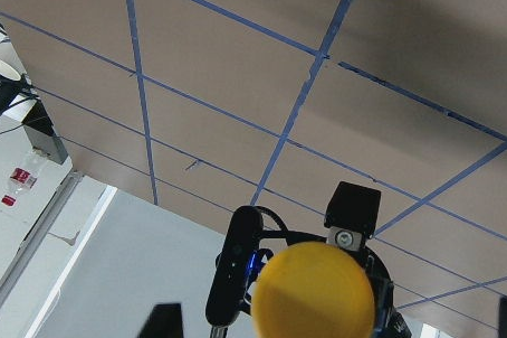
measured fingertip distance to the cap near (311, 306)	2 centimetres.
